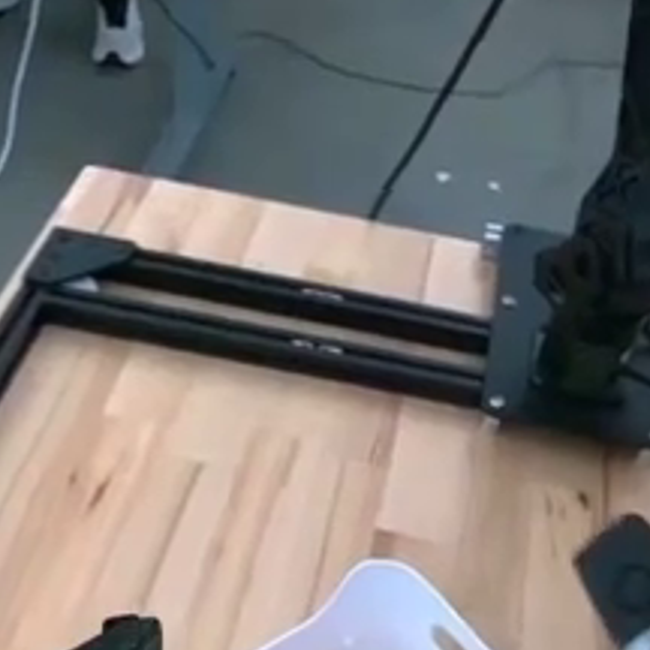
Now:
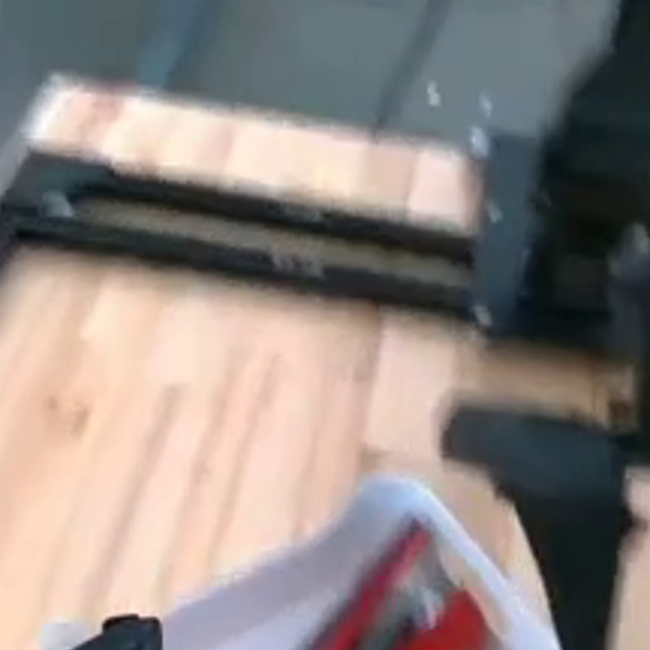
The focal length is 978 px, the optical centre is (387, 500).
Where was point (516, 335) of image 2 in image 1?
[527, 421]
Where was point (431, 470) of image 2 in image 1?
[441, 558]
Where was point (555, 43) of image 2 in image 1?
[560, 130]
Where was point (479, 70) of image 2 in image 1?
[487, 154]
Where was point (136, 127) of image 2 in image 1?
[163, 209]
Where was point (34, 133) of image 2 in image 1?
[62, 212]
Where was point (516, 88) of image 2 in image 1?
[522, 171]
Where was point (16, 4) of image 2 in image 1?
[40, 81]
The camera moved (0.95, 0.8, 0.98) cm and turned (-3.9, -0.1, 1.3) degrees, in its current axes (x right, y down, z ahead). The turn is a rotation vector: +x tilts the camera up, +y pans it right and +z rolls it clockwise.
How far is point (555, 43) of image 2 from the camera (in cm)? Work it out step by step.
Same point in image 1: (560, 130)
Lens distortion: small
Without the rotation = (560, 130) rotated by (3.9, 0.1, -1.3) degrees = (557, 48)
Shift in y = 48 - 43 = 5 px, too small to triangulate
Depth by eye ≈ 253.0 cm
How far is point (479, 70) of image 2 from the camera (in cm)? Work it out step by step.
Same point in image 1: (487, 154)
Lens distortion: small
Without the rotation = (487, 154) rotated by (3.9, 0.1, -1.3) degrees = (483, 75)
Shift in y = 75 - 70 = 5 px, too small to triangulate
Depth by eye ≈ 241.2 cm
